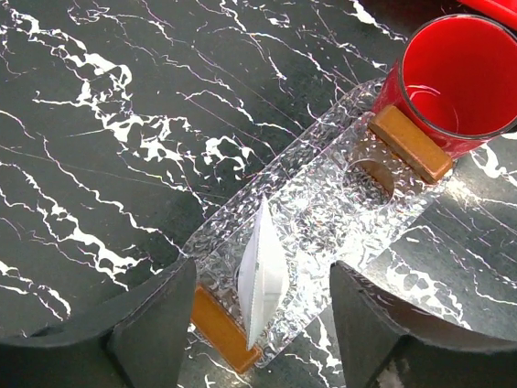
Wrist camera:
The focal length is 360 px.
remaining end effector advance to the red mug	0.19 m
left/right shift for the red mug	Right by 0.16 m
